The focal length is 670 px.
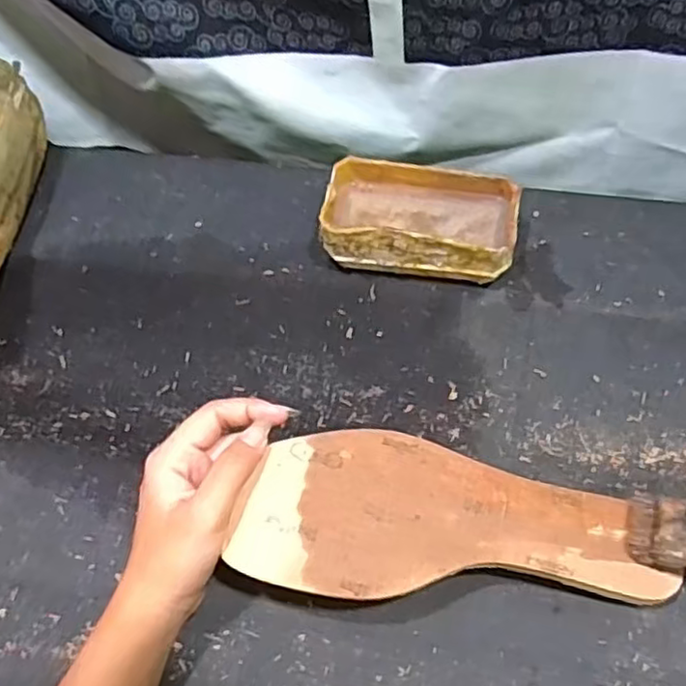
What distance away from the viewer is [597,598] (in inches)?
13.36

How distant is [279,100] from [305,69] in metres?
0.041

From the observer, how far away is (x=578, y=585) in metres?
0.334

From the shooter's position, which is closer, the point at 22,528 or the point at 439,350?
the point at 22,528

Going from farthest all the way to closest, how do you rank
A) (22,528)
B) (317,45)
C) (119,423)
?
(317,45) > (119,423) > (22,528)

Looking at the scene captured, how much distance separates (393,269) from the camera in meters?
0.456

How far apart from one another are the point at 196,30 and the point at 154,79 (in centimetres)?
7.1

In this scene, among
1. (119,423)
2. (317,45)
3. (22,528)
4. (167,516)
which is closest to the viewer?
(167,516)

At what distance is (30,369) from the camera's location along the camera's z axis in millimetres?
502

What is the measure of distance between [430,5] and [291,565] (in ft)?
1.587

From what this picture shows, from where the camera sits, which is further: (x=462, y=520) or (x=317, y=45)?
(x=317, y=45)

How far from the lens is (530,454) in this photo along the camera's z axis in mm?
425

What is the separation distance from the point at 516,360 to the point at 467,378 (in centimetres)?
3.5

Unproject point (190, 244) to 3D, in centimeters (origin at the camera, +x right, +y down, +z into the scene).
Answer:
(-10.8, -6.9, 49.5)

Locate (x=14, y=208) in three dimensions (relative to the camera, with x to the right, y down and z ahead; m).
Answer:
(-0.225, -0.091, 0.489)

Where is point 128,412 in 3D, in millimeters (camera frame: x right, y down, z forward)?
(-145, 48, 467)

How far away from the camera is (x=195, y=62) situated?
0.659m

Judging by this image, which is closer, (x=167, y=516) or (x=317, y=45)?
(x=167, y=516)

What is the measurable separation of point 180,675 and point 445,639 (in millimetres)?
145

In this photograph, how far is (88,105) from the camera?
835mm

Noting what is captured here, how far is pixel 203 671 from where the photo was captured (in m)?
0.356

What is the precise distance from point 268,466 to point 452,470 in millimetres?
98

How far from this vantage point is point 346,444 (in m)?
0.353
